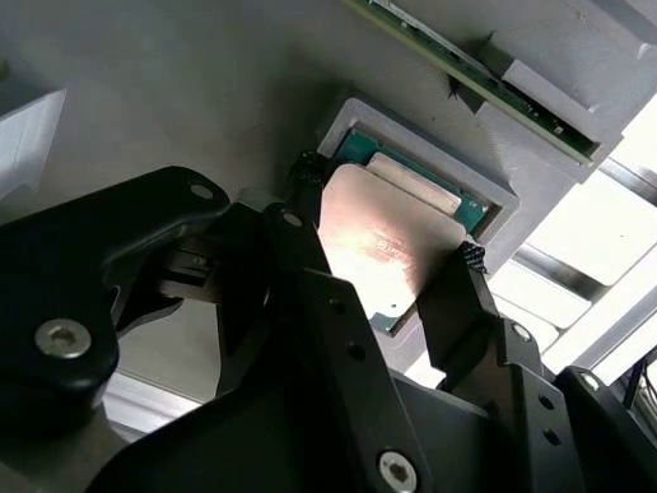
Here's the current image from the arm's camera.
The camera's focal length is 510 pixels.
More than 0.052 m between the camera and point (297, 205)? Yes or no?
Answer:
yes
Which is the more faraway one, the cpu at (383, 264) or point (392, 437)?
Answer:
Probably the cpu at (383, 264).
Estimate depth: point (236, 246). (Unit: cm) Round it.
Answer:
11 cm or so.
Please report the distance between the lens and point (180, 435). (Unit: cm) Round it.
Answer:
Somewhere near 6 cm.
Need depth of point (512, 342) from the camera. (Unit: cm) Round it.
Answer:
I'd estimate 11 cm.
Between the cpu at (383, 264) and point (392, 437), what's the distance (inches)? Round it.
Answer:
~3 in
